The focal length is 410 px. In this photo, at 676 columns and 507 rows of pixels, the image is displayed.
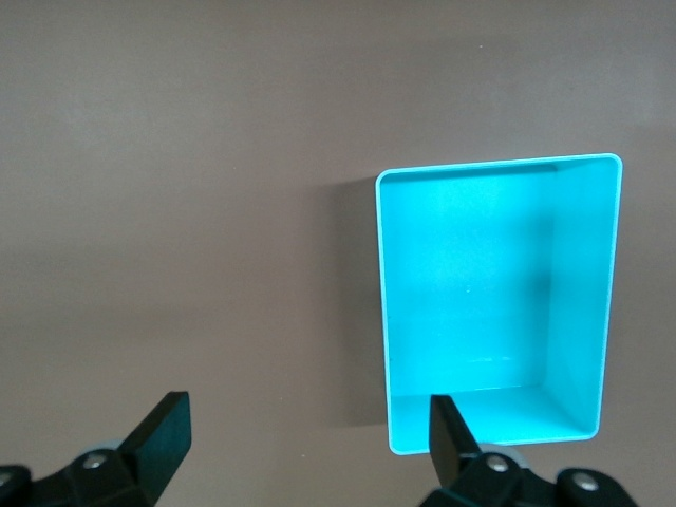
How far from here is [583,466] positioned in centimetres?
58.5

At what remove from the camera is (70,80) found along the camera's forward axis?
0.458 metres

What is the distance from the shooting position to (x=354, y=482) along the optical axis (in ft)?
1.909

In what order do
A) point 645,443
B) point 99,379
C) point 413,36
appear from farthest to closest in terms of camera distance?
point 645,443 > point 99,379 > point 413,36

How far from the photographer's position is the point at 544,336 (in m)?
0.539

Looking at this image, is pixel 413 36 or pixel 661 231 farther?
pixel 661 231

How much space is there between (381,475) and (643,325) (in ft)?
1.351

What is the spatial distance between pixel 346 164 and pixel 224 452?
0.427 meters

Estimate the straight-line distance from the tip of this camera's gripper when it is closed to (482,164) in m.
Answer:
0.316

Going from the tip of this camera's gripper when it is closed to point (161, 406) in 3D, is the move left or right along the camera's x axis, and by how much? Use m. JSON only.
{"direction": "left", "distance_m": 0.049}

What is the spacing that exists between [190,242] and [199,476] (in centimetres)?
33.8

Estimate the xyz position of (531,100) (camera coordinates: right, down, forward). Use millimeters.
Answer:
(223, -180, 474)

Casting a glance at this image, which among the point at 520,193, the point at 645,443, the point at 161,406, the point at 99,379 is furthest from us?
the point at 645,443

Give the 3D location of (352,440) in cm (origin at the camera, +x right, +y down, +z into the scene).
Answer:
(1.6, 25.9, 56.7)

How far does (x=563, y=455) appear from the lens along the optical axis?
58.0cm

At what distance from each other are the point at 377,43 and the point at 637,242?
1.330ft

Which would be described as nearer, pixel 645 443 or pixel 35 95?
pixel 35 95

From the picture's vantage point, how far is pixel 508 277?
521 millimetres

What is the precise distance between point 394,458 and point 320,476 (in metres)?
0.108

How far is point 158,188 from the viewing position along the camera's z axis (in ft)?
1.595

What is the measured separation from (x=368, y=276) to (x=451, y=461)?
1.309 feet

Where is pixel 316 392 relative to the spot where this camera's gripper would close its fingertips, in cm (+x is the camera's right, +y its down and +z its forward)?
(-2.2, 12.5, 38.5)

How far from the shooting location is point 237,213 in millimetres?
495

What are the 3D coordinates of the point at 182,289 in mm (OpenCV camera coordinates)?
(-200, 44, 514)

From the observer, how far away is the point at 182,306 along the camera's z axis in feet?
1.703

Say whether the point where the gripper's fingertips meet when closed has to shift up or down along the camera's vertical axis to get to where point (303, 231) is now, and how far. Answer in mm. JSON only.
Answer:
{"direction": "up", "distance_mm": 88}

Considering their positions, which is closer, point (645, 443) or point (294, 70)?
point (294, 70)
